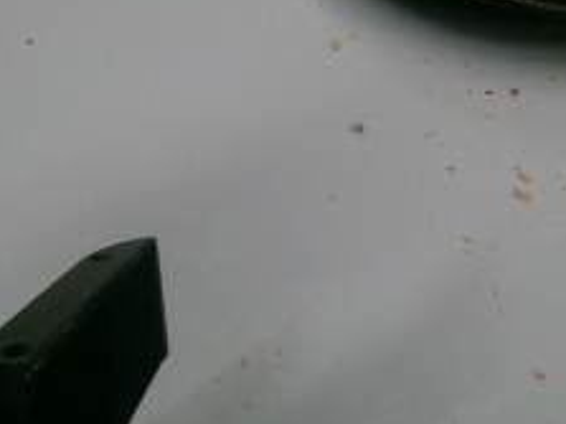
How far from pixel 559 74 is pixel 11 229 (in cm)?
18.3

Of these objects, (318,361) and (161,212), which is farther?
(161,212)

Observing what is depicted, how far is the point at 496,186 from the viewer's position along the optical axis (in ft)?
0.524

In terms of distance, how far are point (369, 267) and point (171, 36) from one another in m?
0.116

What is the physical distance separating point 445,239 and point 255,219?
0.174 feet

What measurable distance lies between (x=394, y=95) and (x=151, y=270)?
11.9 cm

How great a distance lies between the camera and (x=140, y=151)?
0.559ft

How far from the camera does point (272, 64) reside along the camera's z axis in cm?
19.4

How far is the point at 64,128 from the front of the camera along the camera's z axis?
0.177m

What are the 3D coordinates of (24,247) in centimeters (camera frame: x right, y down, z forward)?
(-6.7, 0.9, 15.0)

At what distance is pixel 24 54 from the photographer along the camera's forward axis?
0.652ft

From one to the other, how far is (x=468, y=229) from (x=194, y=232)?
0.076 m

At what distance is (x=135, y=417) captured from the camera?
12.2 centimetres

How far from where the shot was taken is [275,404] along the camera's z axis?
4.84 inches

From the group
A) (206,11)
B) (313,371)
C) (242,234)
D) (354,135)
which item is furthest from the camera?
(206,11)

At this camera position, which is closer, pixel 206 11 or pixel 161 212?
pixel 161 212

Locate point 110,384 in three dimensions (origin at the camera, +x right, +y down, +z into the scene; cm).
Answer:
(-2.4, 2.4, 7.9)

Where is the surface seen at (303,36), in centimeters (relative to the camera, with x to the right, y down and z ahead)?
(0.8, -6.4, 20.4)

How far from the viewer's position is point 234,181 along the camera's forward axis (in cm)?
16.2

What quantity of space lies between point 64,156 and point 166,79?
4.3cm

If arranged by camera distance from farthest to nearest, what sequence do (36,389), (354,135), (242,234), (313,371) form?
1. (354,135)
2. (242,234)
3. (313,371)
4. (36,389)

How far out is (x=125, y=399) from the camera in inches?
3.31
